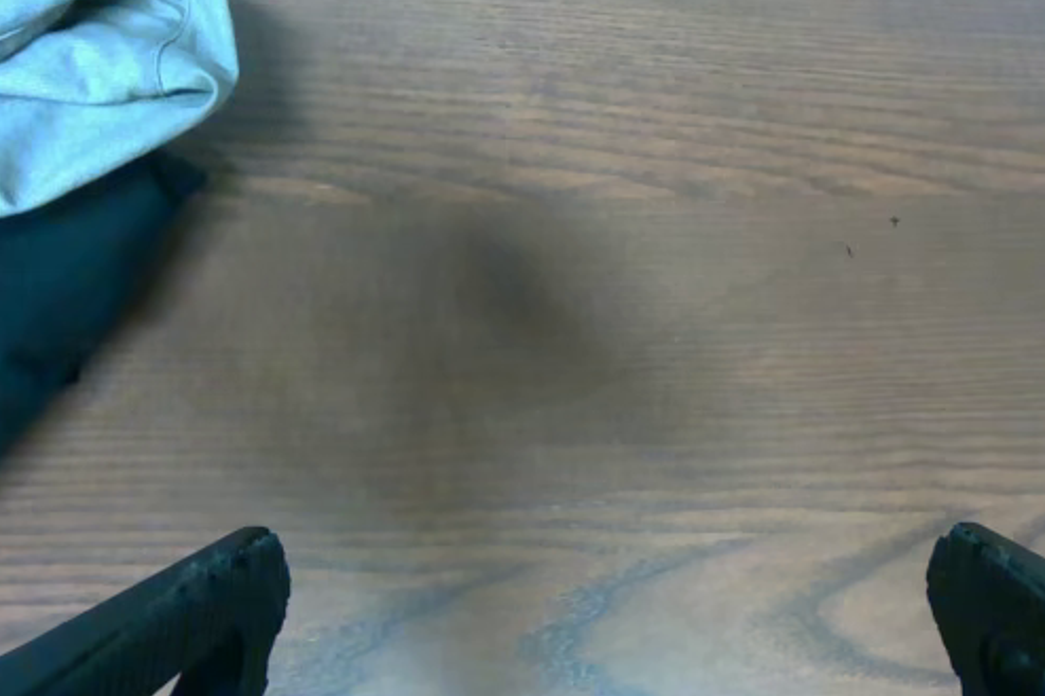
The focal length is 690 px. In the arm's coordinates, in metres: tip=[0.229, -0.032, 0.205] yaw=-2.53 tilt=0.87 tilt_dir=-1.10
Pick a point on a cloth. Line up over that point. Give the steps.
Cloth: pixel (83, 41)
Going straight down, the gripper lands at: (522, 594)
Offset right in the picture ≈ -0.166 m
Offset up in the picture ≈ 0.169 m
Picture right, in the arm's axes = (cos(yaw), sin(yaw)) = (cos(-2.53), sin(-2.53)) = (-0.819, -0.574)
Picture up, in the arm's axes = (-sin(yaw), cos(yaw)) = (0.574, -0.819)
Move = offset right × picture right + offset up × picture up = -0.166 × (-0.819, -0.574) + 0.169 × (0.574, -0.819) = (0.233, -0.043) m
Goal = tip + move = (0.229, -0.032) + (0.233, -0.043) = (0.462, -0.075) m
Distance to move = √(0.233² + (-0.043)²) = 0.237 m
Lined up to begin with (within 0.02 m)? 0.237 ≥ 0.02, so no
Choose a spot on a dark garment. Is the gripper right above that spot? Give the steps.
Dark garment: pixel (41, 271)
Going straight down, the gripper lands at: (522, 594)
Offset right in the picture ≈ -0.177 m
Offset up in the picture ≈ 0.099 m
Picture right, in the arm's axes = (cos(yaw), sin(yaw)) = (cos(-2.53), sin(-2.53)) = (-0.819, -0.574)
Picture up, in the arm's axes = (-sin(yaw), cos(yaw)) = (0.574, -0.819)
Move = offset right × picture right + offset up × picture up = -0.177 × (-0.819, -0.574) + 0.099 × (0.574, -0.819) = (0.202, 0.021) m
Goal = tip + move = (0.229, -0.032) + (0.202, 0.021) = (0.431, -0.011) m
Distance to move = √(0.202² + 0.021²) = 0.203 m
Lined up (within 0.02 m)? 0.203 ≥ 0.02, so no
